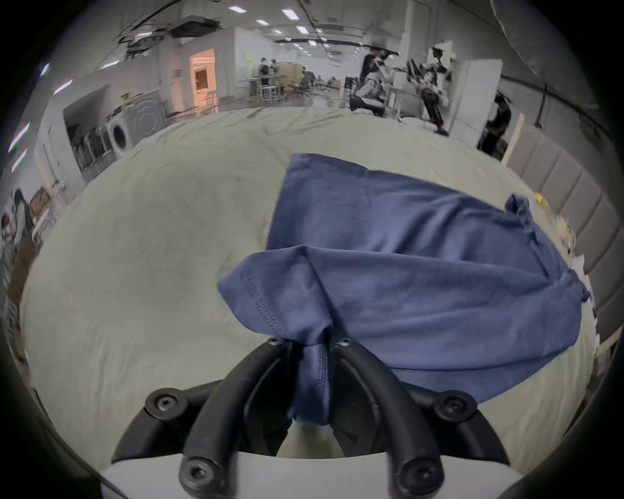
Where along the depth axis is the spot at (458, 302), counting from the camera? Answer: The depth is 0.138 meters.
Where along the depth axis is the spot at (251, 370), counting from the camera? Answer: The depth is 0.082 meters.
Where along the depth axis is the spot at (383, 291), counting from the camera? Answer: The depth is 0.146 meters.
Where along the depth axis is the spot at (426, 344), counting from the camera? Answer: The depth is 0.118 meters.
